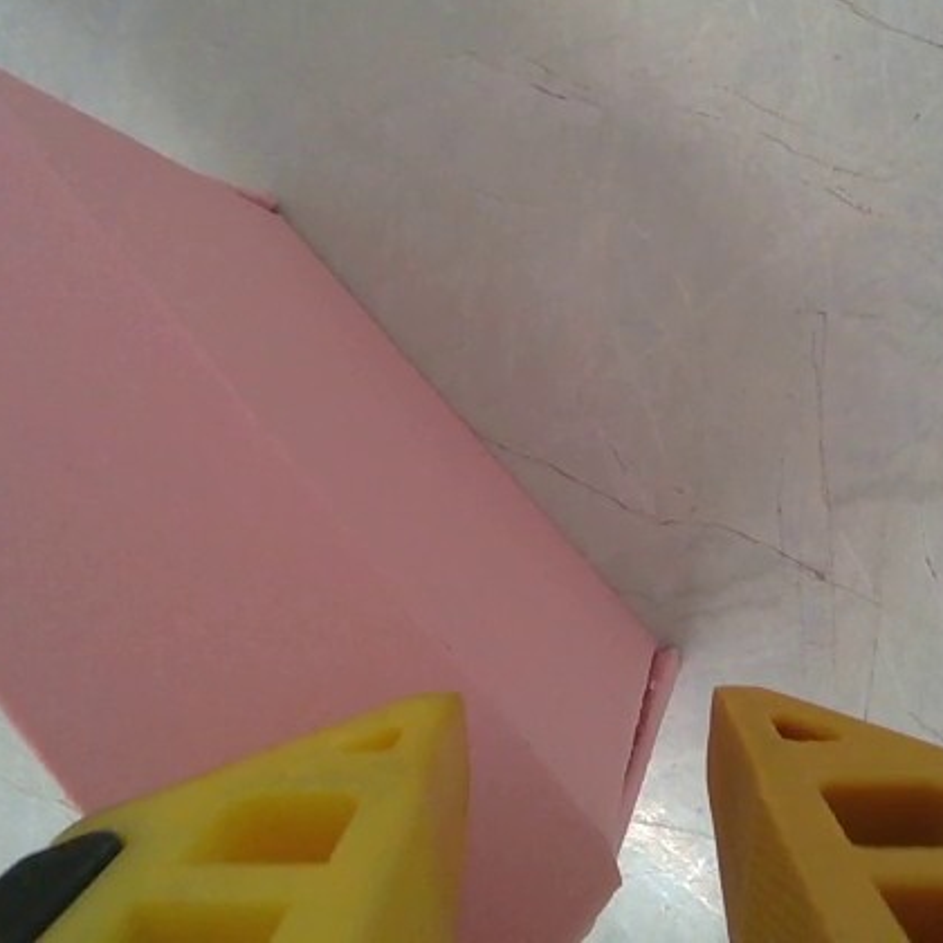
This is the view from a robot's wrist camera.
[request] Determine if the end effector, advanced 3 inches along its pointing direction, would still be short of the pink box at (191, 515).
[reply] no
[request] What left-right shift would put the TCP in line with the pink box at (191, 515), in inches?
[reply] 2.0 inches to the left
